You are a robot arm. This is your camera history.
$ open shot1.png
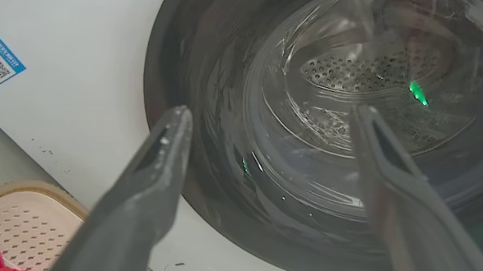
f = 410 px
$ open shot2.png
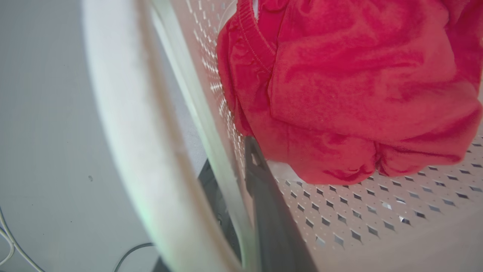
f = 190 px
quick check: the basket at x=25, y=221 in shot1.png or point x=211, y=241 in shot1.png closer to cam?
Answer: The basket at x=25, y=221 in shot1.png is closer to the camera.
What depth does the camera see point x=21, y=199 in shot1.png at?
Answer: Its depth is about 46.5 cm.
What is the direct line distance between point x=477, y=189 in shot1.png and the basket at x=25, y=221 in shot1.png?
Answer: The distance is about 52.6 cm.
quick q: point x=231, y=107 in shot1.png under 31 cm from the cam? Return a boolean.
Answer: False
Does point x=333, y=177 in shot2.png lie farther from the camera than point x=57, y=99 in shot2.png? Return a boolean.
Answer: False
